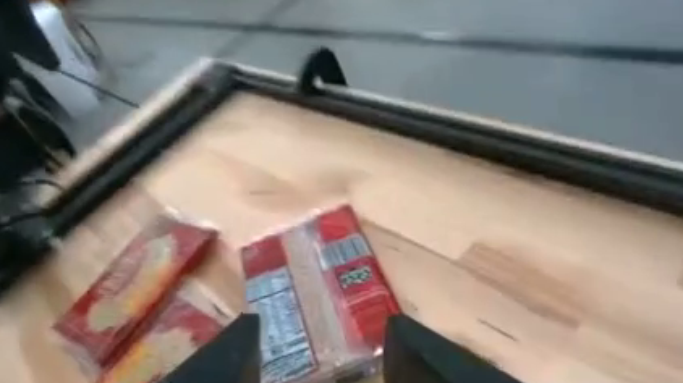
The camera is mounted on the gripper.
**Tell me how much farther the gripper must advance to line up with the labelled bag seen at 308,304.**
9.7in ahead.

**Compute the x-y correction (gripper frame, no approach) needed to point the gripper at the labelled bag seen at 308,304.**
The gripper should go 0.6in right and 4.5in down.

